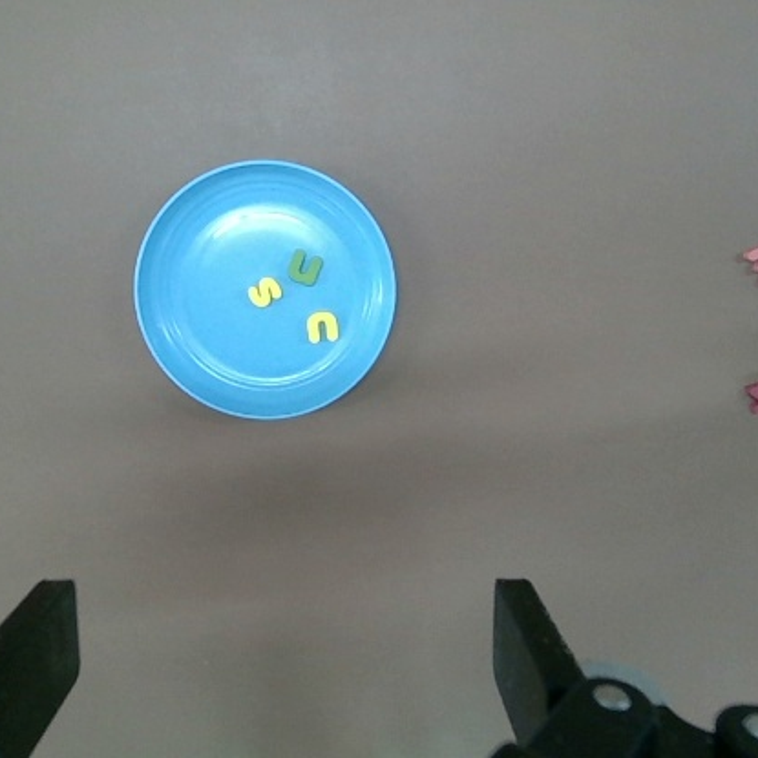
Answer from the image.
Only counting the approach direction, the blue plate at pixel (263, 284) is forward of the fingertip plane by 393 millimeters.
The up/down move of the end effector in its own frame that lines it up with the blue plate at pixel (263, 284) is 62 millimeters up.
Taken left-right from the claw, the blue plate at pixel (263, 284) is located 44 millimeters to the left.
